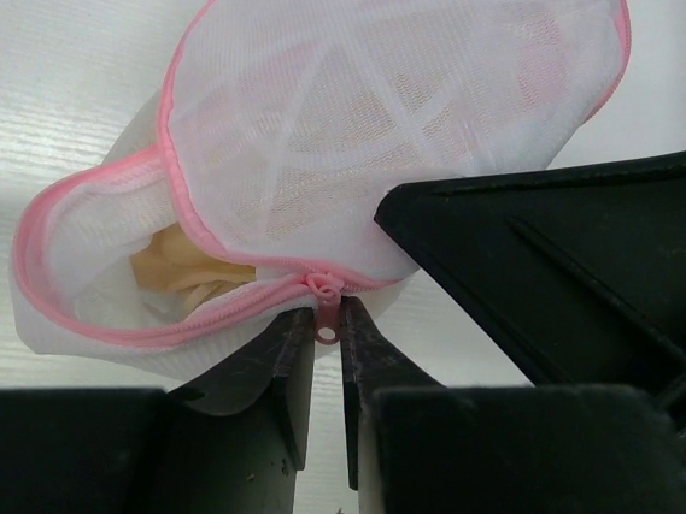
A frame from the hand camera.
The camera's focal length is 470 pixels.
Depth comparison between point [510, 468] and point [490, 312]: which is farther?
point [490, 312]

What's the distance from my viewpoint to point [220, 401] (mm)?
around 70 millimeters

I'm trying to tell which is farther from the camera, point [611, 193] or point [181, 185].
point [181, 185]

